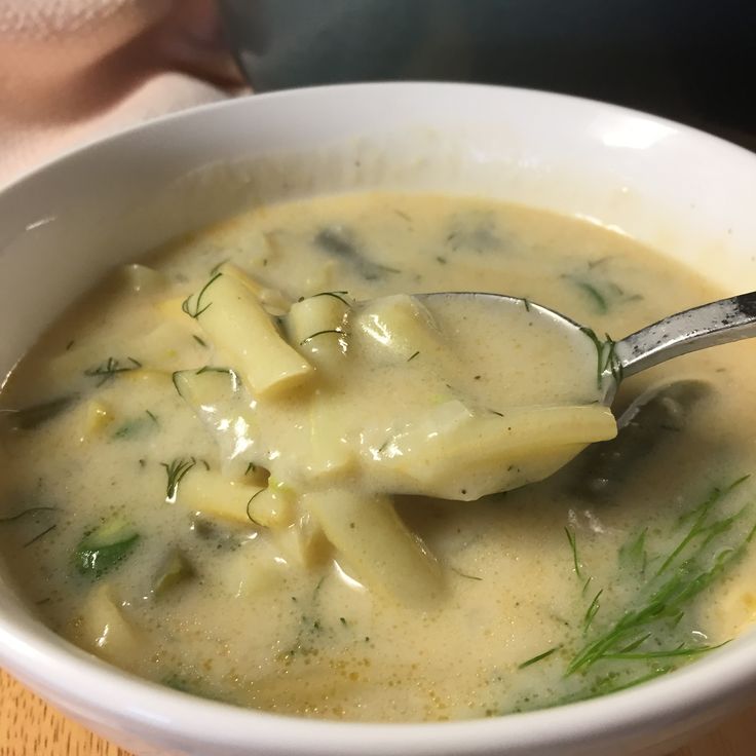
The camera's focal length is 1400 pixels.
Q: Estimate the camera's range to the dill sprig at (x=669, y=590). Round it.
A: 10 inches
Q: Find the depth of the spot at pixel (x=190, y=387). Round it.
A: 11 inches
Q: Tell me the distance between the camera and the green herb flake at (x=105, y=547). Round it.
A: 10 inches
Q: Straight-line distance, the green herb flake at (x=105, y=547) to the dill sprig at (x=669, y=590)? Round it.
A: 4 inches
